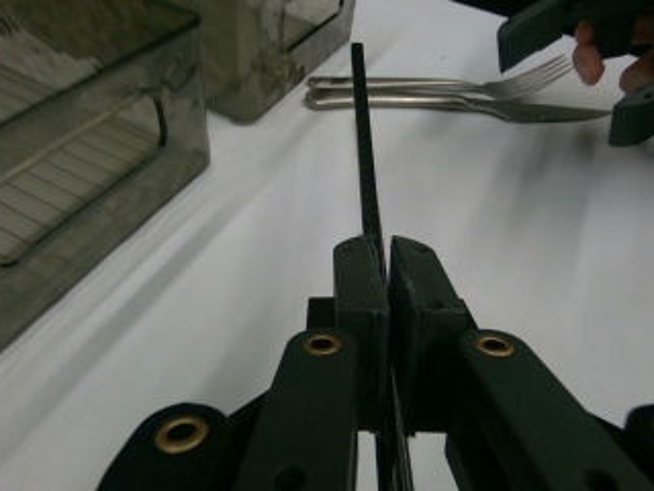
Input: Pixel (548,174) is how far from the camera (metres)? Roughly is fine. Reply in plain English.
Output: I'd estimate 0.27 meters.
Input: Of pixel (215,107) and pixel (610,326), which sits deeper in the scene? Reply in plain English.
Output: Farther: pixel (215,107)
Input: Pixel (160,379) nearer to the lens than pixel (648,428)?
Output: No.
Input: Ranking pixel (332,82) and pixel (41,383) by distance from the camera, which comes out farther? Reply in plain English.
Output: Pixel (332,82) is deeper.
